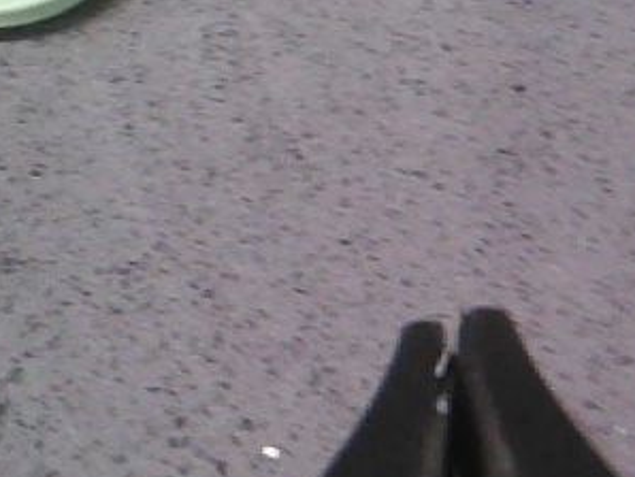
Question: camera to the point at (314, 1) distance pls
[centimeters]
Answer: 32.6 cm

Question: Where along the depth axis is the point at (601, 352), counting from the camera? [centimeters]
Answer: 25.4 cm

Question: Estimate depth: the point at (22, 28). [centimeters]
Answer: 32.7 cm

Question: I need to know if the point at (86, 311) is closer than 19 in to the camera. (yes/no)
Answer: yes

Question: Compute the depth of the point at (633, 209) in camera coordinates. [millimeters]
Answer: 275 mm

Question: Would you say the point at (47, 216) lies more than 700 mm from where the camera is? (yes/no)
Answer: no

